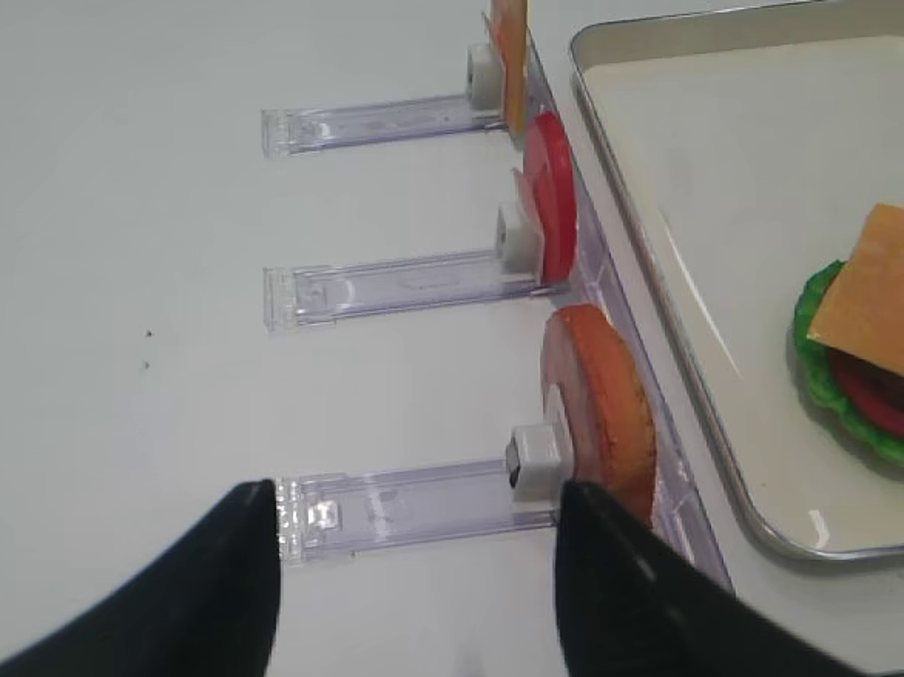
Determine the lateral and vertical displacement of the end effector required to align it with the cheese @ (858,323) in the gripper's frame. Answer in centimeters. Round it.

The gripper should go 19cm to the right and 4cm down.

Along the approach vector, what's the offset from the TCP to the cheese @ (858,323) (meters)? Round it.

0.20m forward.

